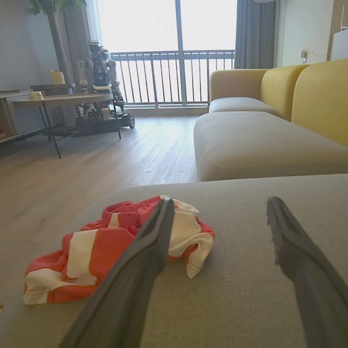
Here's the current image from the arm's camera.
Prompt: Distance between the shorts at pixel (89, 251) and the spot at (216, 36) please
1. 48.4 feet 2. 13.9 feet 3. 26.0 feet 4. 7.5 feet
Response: 2.

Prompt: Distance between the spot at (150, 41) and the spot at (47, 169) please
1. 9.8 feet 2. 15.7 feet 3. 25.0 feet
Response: 1.

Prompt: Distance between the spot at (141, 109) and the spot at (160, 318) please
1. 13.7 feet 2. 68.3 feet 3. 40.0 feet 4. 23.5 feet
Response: 1.

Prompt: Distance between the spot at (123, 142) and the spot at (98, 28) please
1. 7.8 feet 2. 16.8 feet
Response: 1.

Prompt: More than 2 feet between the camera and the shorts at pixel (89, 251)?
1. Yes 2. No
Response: 2.

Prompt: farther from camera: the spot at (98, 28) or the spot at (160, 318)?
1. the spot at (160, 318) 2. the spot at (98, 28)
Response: 2.

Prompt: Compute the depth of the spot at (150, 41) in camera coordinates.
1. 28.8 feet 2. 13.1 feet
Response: 2.

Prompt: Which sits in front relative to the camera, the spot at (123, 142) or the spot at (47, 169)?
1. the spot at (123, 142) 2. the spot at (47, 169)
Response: 2.

